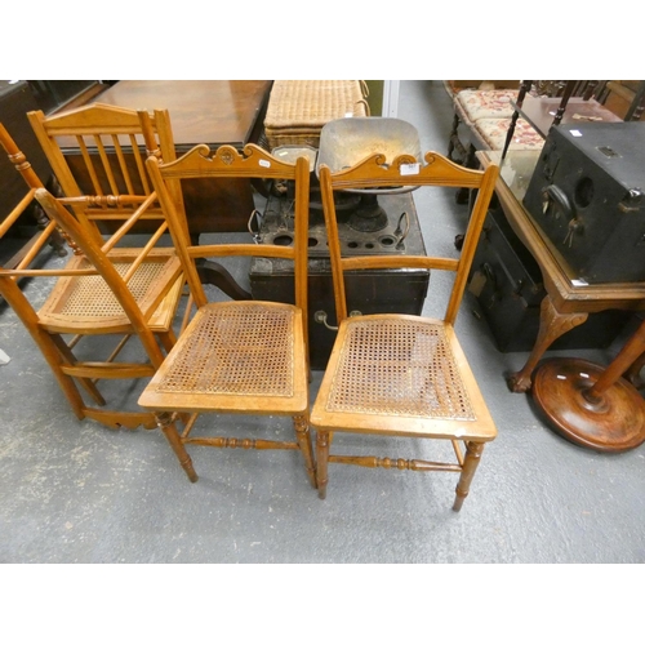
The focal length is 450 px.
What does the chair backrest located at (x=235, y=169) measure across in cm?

37 cm or so.

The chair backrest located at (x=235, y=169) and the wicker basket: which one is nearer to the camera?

The chair backrest is closest.

